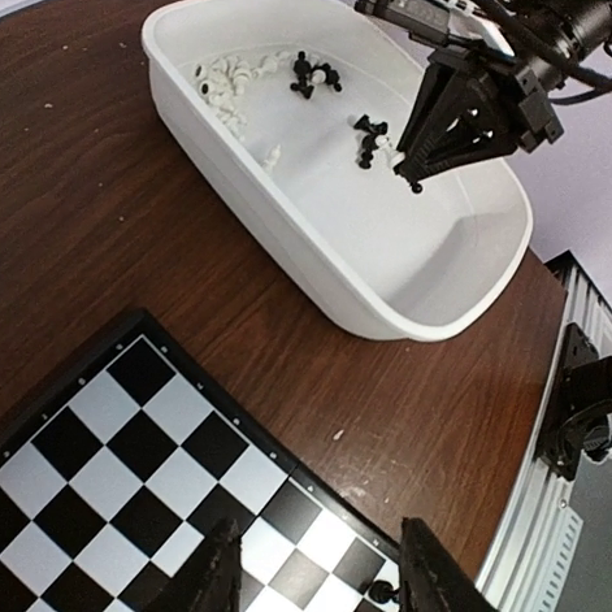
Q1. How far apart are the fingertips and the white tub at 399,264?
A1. About 13 inches straight-line.

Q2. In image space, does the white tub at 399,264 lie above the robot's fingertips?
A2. Yes.

